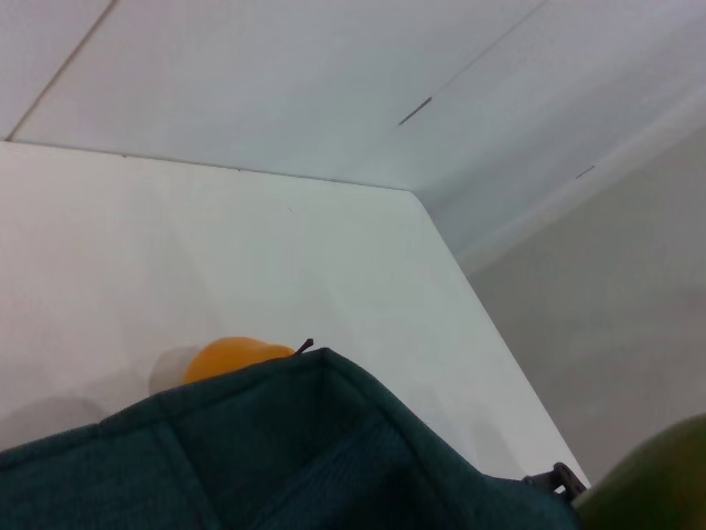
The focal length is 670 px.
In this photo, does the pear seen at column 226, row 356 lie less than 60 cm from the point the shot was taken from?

Yes

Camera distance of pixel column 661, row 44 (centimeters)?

It's 85.3 cm away.

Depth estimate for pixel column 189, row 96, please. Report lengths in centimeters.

About 49.2 cm.

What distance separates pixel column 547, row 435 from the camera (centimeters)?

I'd say 84.6 cm.

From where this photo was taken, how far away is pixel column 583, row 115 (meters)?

It's roughly 0.973 m from the lens.

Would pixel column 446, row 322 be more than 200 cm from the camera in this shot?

No

